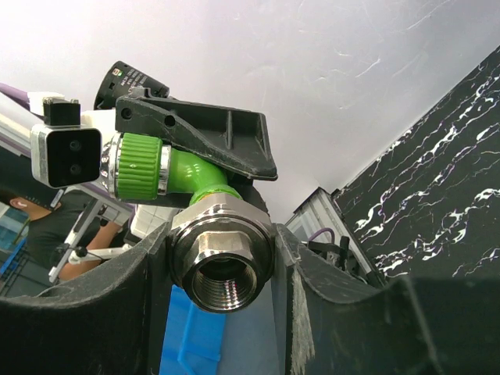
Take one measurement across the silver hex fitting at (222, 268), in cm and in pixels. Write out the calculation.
Actual size ≈ 4.3 cm
Edges: (222, 193), (222, 312)
Size in the image = 312 − 193 = 119 px
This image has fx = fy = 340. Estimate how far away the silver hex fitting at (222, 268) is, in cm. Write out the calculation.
Depth = focal length × actual size / size in the image = 340 × 4.3 / 119 = 12.3 cm
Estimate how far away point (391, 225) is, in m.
0.627
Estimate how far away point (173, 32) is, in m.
0.631
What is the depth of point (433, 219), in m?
0.565
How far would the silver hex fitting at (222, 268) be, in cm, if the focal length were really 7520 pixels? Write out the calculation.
Depth = focal length × actual size / size in the image = 7520 × 4.3 / 119 = 271.7 cm
